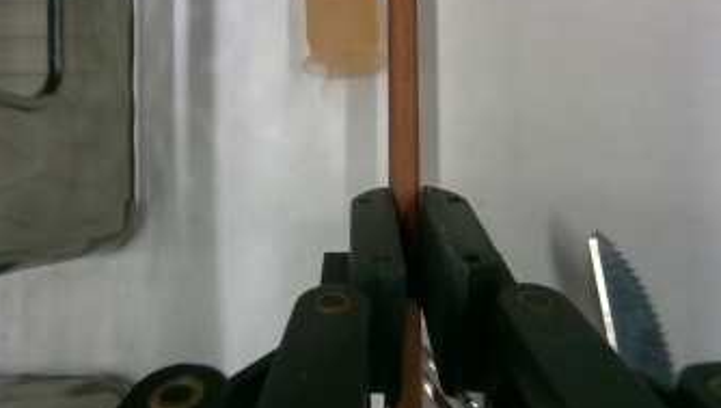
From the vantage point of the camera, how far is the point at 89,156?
0.112 metres

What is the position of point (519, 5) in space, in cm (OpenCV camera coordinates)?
(4.2, -5.3, 12.2)

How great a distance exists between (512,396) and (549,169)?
0.074 meters

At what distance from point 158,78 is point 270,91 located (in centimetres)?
3.2

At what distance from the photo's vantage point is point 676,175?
0.119 meters

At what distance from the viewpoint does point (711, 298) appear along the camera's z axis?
11.9 centimetres

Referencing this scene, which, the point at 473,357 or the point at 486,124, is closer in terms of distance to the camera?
the point at 473,357

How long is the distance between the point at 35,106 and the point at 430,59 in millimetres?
92

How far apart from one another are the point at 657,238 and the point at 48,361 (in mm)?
172

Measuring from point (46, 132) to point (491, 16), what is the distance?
0.109 metres

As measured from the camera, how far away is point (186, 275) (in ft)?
0.434

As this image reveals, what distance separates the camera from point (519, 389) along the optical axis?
61 millimetres

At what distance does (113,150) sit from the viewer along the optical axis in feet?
0.397

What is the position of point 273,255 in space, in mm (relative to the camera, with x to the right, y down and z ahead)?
(-24, 14, 130)

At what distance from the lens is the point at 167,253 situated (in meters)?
0.133

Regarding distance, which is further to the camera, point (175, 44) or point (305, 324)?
point (175, 44)

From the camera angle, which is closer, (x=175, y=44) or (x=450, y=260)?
(x=450, y=260)

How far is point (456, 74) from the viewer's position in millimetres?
124

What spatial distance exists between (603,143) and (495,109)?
2.9cm

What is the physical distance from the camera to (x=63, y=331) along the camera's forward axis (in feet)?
0.446

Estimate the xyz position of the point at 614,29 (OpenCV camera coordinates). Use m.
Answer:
(0.066, -0.046, 0.120)
